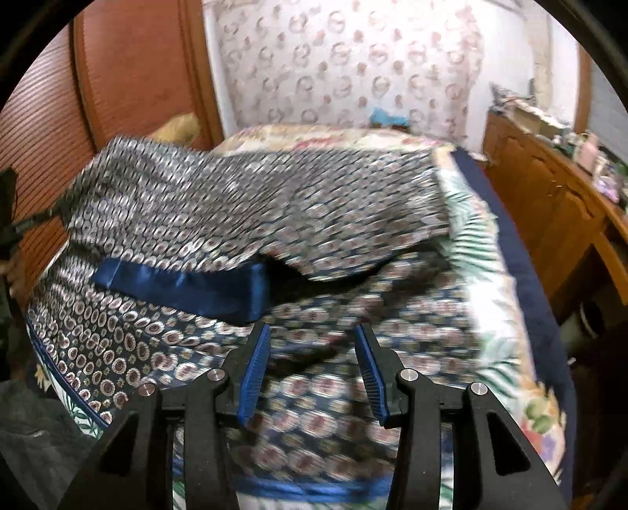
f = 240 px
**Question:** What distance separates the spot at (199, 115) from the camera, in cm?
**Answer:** Approximately 113.2 centimeters.

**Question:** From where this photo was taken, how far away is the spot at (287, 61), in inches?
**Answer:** Approximately 60.0 inches.

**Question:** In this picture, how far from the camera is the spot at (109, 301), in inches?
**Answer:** Approximately 7.8 inches.

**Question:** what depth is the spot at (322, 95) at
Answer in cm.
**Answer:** Approximately 174.5 centimeters.

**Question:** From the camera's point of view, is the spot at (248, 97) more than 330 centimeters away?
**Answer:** No.

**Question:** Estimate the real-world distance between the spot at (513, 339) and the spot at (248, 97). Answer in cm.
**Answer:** Approximately 254.5 centimeters.

